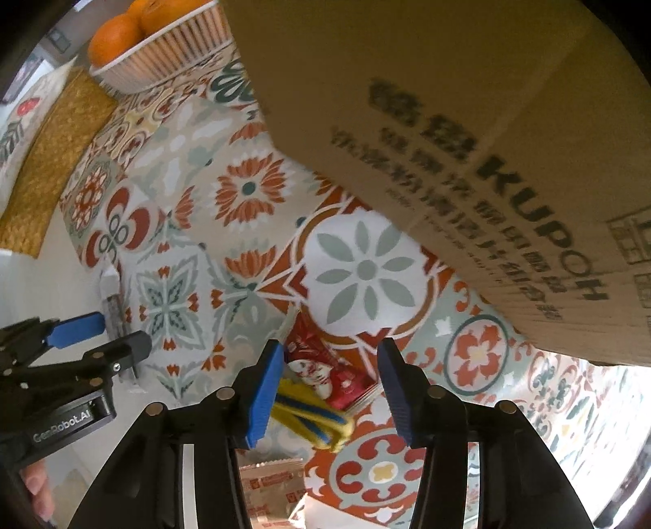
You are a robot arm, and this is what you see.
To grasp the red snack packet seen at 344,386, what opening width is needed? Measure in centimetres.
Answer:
Around 2.1 cm
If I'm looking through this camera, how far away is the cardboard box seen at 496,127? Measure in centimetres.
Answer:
Around 4.1 cm
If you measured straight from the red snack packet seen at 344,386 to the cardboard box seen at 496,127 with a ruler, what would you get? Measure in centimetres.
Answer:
Around 12.1 cm
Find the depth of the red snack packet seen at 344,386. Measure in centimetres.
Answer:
Around 11.7 cm
